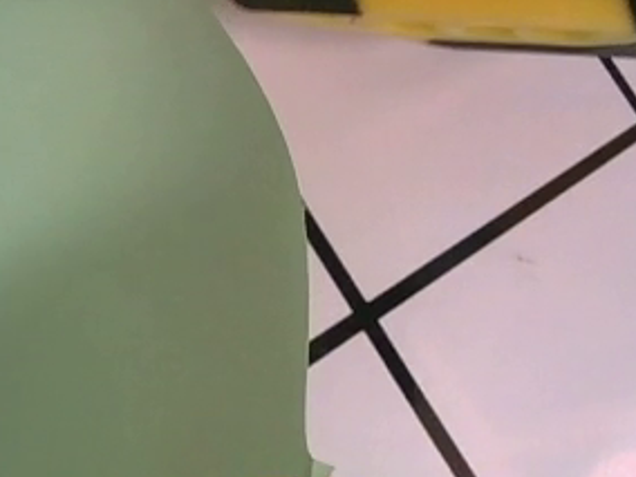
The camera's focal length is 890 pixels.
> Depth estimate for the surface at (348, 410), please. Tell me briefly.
Along the camera's viewing axis, the surface at (348, 410) is 167 mm out.
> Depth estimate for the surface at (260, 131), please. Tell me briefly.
Along the camera's viewing axis, the surface at (260, 131) is 177 mm out.
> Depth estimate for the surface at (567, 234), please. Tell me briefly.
Along the camera's viewing axis, the surface at (567, 234) is 203 mm out.
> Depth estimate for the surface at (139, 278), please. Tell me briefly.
Along the camera's viewing axis, the surface at (139, 278) is 157 mm out.
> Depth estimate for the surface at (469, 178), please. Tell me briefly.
Along the camera's viewing axis, the surface at (469, 178) is 196 mm out.
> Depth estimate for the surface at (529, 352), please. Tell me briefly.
Along the camera's viewing axis, the surface at (529, 352) is 188 mm out.
